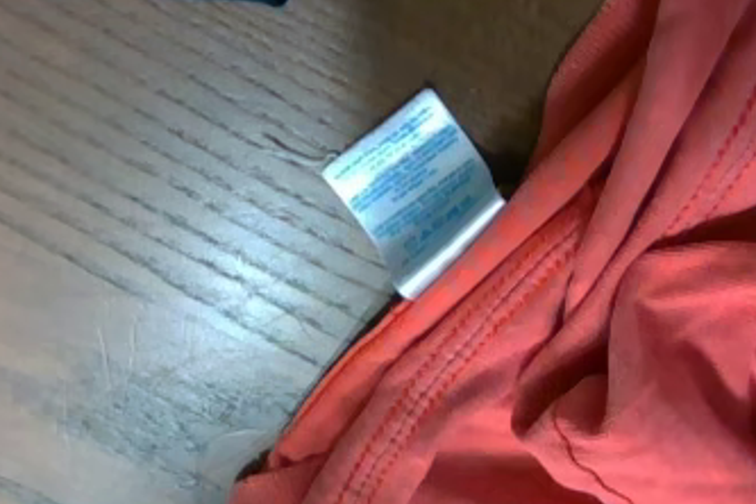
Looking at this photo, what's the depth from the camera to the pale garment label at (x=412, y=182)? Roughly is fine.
17 cm, roughly.

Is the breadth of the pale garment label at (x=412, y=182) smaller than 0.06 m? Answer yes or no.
yes

